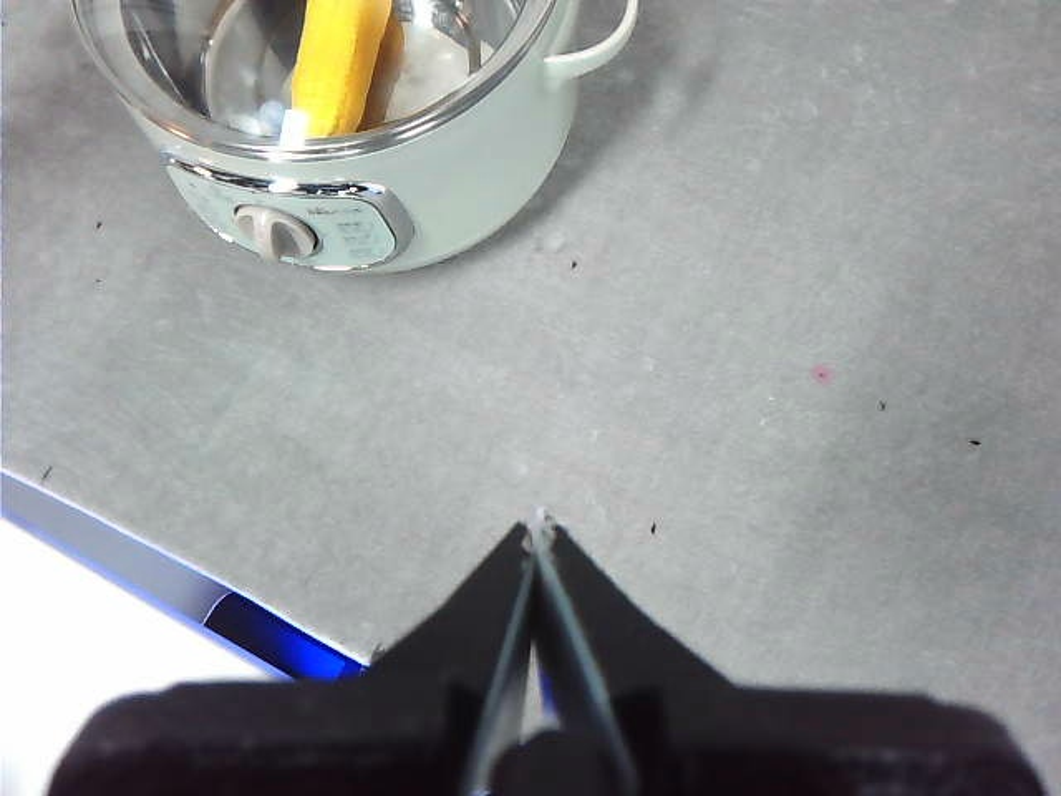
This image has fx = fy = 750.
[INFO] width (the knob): 4 centimeters
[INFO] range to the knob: 37 centimeters
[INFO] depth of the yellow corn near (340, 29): 40 centimeters
